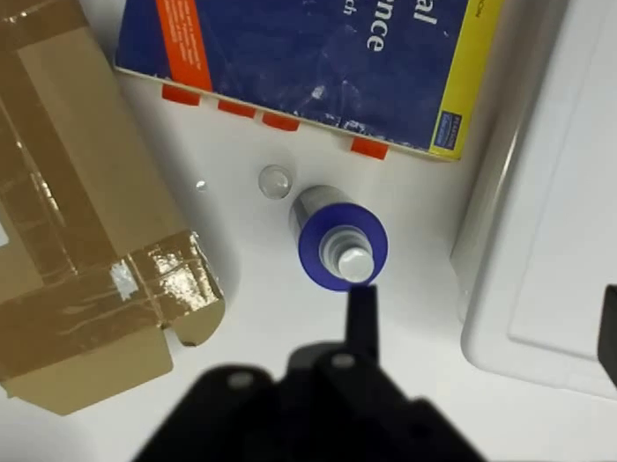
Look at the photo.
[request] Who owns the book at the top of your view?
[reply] I can't tell from the photo.
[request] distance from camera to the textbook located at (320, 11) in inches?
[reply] 16.7 inches
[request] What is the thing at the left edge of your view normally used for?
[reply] Packing, storing or shipping things
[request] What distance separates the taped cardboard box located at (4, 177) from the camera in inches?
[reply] 16.3 inches
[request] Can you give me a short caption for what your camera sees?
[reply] A gripper hovers near a silver and blue cylindrical object on a white surface, between a cardboard box, a book and a white plastic object.
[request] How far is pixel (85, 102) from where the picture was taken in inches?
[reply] 16.1 inches
